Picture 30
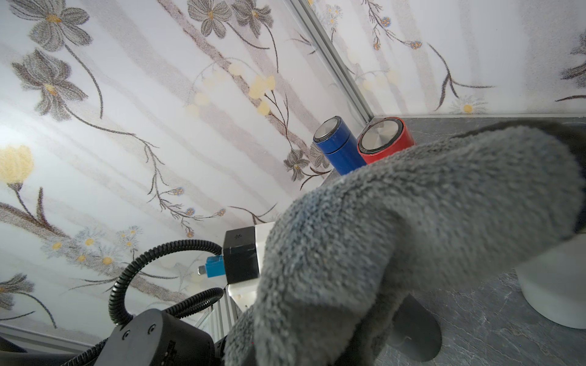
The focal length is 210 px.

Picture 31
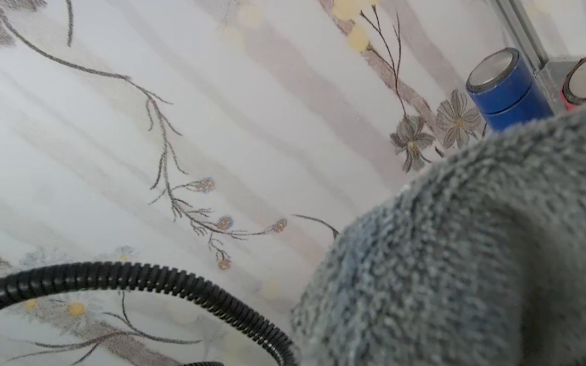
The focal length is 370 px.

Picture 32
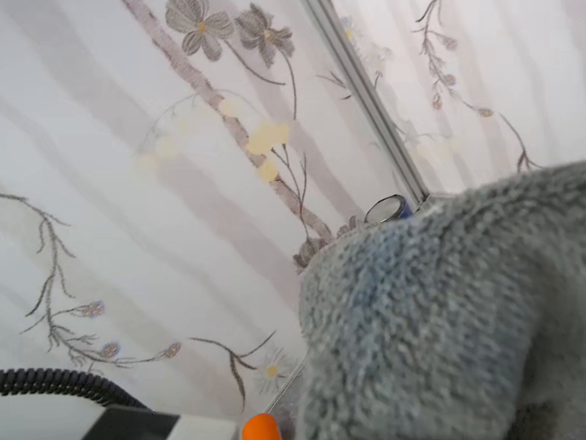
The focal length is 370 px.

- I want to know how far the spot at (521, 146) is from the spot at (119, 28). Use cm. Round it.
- 65 cm
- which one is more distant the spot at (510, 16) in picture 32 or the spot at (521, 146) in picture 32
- the spot at (521, 146) in picture 32
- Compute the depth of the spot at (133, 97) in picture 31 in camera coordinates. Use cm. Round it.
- 58 cm
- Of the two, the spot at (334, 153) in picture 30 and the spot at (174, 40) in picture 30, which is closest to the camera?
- the spot at (334, 153) in picture 30
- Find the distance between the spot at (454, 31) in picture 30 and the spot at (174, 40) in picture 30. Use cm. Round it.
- 60 cm
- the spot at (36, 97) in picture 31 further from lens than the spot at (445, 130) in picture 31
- no
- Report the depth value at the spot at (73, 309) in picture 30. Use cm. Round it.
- 53 cm
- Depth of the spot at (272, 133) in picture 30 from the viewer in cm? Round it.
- 63 cm
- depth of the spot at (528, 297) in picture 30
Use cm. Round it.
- 25 cm
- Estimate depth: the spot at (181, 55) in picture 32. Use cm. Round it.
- 64 cm
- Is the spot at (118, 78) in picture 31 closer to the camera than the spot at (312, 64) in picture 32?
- yes
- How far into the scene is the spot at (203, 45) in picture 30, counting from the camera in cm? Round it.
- 51 cm
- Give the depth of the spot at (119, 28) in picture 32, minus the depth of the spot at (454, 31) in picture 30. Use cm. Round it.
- 21 cm
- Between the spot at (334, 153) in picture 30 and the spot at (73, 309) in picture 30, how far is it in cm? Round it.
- 75 cm
